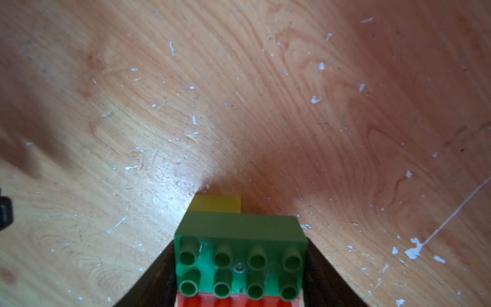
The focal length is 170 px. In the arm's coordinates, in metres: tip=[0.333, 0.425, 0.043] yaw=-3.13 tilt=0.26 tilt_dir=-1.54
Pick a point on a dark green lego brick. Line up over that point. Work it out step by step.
Dark green lego brick: pixel (241, 254)
Spot straight below the gripper: (241, 248)
Gap right in the picture ≈ -0.001 m
Gap up in the picture ≈ 0.010 m, after correcting for the viewing angle (in raw pixels, the point is below the landing spot)
Picture right, in the arm's axes = (cos(yaw), sin(yaw)) = (cos(-3.13), sin(-3.13)) = (-1.000, -0.012)
Picture up, in the arm's axes = (-sin(yaw), cos(yaw)) = (0.012, -1.000)
Move = gap right × picture right + gap up × picture up = -0.001 × (-1.000, -0.012) + 0.010 × (0.012, -1.000) = (0.001, -0.010) m
Target = tip + move = (0.333, 0.425) + (0.001, -0.010) = (0.334, 0.415) m
Length of the move = √(0.001² + (-0.010)²) = 0.010 m
Lined up before the move (within 0.02 m)? 0.010 < 0.02, so yes
